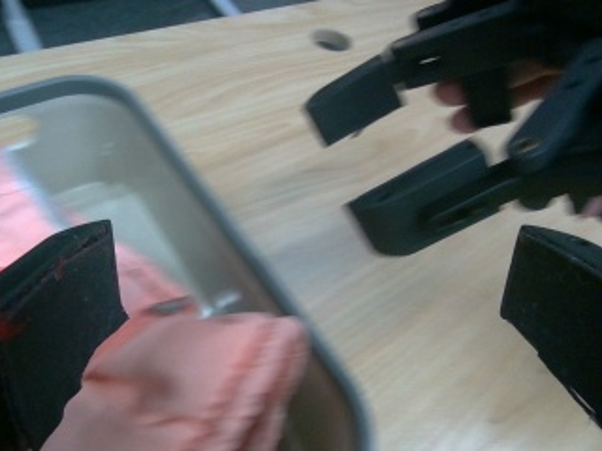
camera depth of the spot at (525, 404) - 273 mm
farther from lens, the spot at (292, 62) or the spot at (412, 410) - the spot at (292, 62)
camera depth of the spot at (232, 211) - 315 mm
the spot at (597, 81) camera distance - 110 mm
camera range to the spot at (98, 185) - 296 mm
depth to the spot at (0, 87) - 339 mm
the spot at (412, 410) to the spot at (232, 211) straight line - 185 mm
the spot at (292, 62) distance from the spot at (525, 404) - 380 mm
